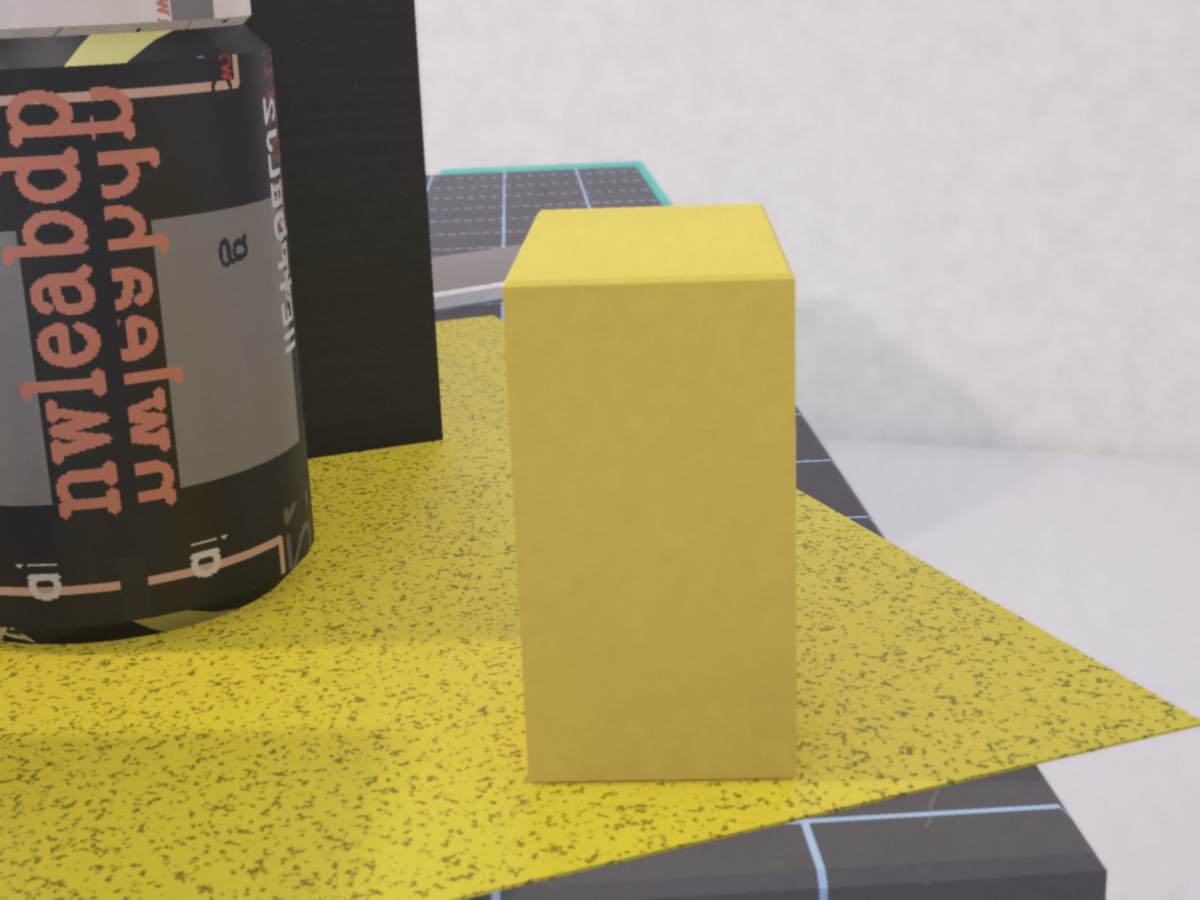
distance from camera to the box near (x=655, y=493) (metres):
0.258
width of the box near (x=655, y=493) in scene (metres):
0.044
